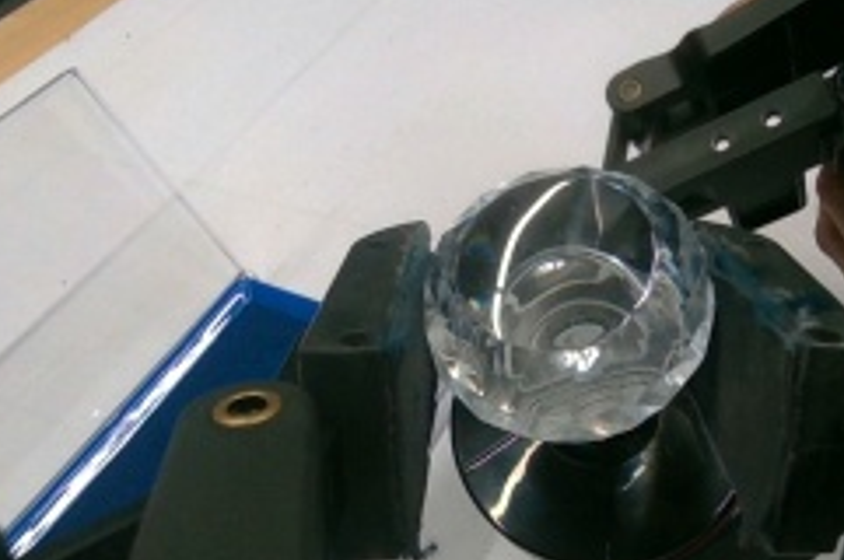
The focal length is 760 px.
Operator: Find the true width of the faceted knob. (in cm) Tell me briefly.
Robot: Edge to edge, the faceted knob spans 3.5 centimeters.
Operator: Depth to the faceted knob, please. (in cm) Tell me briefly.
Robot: The camera is separated from the faceted knob by 9.4 centimeters.
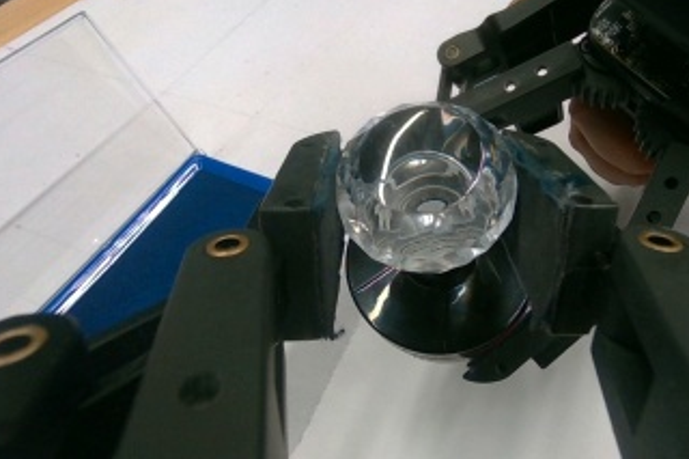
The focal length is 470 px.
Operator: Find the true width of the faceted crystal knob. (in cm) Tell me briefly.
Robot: Edge to edge, the faceted crystal knob spans 3.6 centimeters.
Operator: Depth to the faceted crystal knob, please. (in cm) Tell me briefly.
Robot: The camera is separated from the faceted crystal knob by 9.3 centimeters.
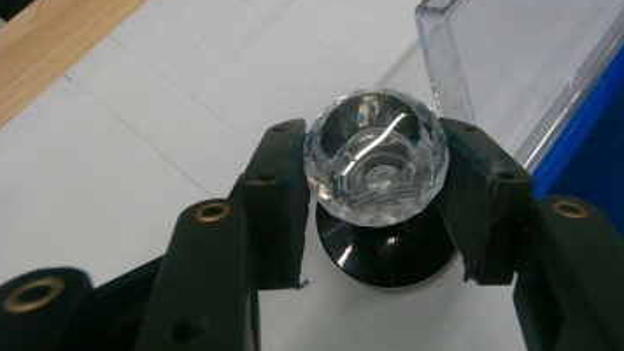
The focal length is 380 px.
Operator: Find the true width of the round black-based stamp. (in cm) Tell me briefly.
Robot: Edge to edge, the round black-based stamp spans 3.1 centimeters.
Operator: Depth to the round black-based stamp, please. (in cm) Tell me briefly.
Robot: The camera is separated from the round black-based stamp by 9.4 centimeters.
